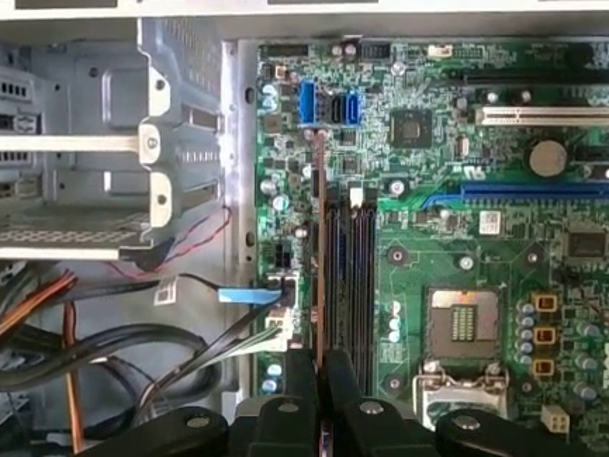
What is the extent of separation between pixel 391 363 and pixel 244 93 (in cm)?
18.0

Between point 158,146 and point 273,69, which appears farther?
point 273,69

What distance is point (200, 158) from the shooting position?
0.257 metres

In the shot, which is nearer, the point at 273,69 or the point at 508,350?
the point at 273,69

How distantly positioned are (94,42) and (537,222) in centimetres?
27.9

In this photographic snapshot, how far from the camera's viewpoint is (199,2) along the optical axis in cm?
15.9

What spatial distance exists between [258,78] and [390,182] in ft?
0.312

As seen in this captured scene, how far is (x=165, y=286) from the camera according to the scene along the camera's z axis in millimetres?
322

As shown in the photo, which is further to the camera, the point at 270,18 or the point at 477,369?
the point at 477,369

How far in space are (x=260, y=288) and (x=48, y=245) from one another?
13.4 centimetres

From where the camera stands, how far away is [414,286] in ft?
1.066

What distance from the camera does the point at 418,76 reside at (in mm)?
308

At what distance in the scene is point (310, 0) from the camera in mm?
158

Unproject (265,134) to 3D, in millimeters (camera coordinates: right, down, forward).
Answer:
(-23, -54, 314)

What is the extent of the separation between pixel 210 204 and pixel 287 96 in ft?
0.252

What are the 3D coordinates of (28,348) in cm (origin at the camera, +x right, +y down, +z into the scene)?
(-15.0, 6.5, 29.7)

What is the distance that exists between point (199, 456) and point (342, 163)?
23.1 cm

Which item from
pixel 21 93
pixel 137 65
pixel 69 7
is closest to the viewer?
pixel 69 7

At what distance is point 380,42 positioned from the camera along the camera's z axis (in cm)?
30.1

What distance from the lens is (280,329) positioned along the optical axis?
0.306m

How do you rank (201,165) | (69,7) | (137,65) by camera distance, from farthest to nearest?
1. (137,65)
2. (201,165)
3. (69,7)

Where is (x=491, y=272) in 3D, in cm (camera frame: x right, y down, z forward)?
(10.6, 2.4, 32.3)

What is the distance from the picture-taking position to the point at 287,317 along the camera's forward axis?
0.313m
